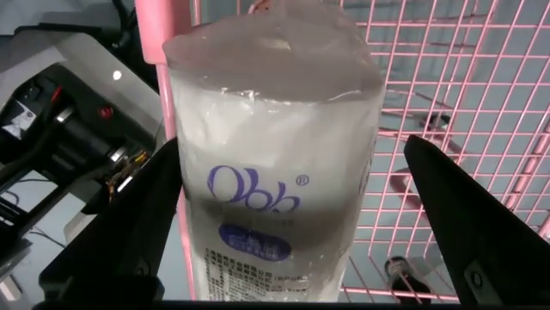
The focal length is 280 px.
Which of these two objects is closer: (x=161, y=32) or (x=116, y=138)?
(x=161, y=32)

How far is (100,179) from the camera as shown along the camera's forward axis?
84.7cm

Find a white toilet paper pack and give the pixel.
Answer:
(275, 146)

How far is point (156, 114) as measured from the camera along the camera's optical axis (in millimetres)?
620

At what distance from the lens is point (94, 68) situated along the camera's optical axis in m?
0.572

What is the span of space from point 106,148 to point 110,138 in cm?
3.8

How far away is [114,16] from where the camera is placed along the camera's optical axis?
2.320 feet

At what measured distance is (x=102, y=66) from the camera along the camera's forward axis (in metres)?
0.570

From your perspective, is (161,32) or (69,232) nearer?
(161,32)

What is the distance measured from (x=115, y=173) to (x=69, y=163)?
0.465 feet

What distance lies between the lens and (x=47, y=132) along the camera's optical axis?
65.5cm

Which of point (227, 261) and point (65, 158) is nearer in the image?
point (227, 261)

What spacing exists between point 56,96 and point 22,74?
67 mm

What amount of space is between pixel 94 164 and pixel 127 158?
77 mm

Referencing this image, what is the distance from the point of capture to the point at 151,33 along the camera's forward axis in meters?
0.108

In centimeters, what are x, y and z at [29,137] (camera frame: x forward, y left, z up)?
(67.1, 58.5, 3.9)

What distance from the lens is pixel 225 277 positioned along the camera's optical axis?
108 millimetres

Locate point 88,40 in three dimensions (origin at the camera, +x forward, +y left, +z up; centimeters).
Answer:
(54.5, 35.9, 21.9)
